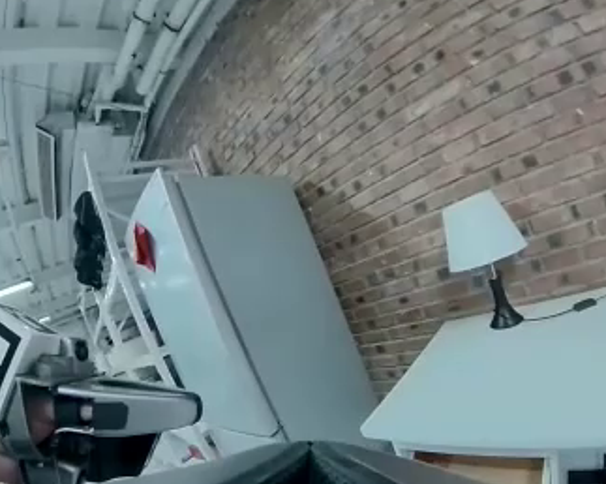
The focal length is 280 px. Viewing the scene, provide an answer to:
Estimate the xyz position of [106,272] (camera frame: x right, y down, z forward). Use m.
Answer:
(-1.281, 0.151, 1.645)

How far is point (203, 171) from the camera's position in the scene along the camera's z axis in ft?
5.371

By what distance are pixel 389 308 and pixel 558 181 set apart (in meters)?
0.735

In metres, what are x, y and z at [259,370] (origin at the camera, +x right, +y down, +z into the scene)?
(-0.133, 0.379, 0.780)

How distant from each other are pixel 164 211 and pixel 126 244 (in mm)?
483

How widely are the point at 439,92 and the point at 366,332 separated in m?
0.957

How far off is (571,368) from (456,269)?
0.385 m

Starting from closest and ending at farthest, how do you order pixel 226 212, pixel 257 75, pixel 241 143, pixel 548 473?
pixel 548 473, pixel 226 212, pixel 257 75, pixel 241 143

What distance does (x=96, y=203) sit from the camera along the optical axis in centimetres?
115.4

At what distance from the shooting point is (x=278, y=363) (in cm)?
83.5

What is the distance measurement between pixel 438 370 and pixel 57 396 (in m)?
0.720

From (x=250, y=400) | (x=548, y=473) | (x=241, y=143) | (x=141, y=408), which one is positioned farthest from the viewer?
(x=241, y=143)

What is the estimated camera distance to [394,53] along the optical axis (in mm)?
919

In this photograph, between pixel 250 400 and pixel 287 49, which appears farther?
pixel 287 49

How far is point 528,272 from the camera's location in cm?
73.6

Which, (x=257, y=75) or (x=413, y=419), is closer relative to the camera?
(x=413, y=419)

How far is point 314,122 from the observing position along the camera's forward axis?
1184 mm

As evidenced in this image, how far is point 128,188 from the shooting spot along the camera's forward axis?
1384mm

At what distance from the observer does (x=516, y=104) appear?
27.72 inches

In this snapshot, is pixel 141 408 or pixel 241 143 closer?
pixel 141 408

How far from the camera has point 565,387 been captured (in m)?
0.329

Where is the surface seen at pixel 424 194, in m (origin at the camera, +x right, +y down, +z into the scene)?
(0.411, -0.173, 0.934)

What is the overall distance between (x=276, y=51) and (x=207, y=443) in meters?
1.809
